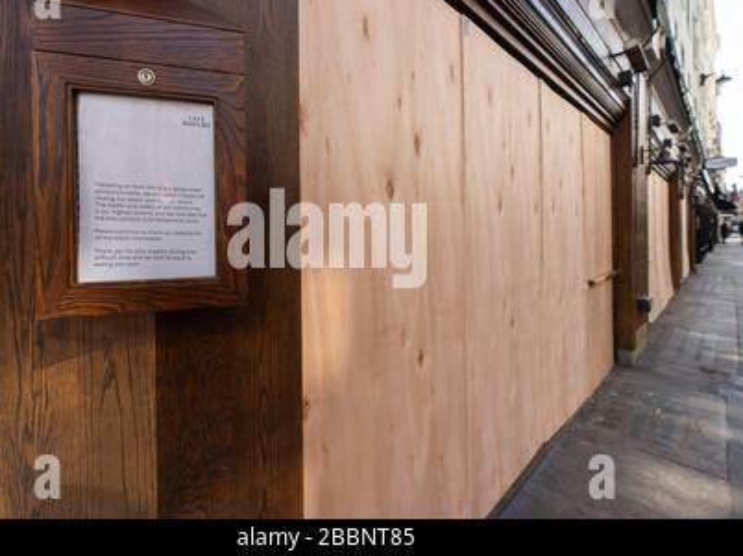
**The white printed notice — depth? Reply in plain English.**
Roughly 0.919 metres from the viewpoint.

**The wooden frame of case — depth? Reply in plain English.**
Roughly 0.877 metres from the viewpoint.

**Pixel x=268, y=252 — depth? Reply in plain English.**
Roughly 1.060 metres from the viewpoint.

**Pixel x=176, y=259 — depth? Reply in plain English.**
Roughly 0.940 metres from the viewpoint.

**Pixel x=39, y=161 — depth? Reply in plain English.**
Roughly 0.870 metres from the viewpoint.

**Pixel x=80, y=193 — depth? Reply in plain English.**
Roughly 0.889 metres from the viewpoint.

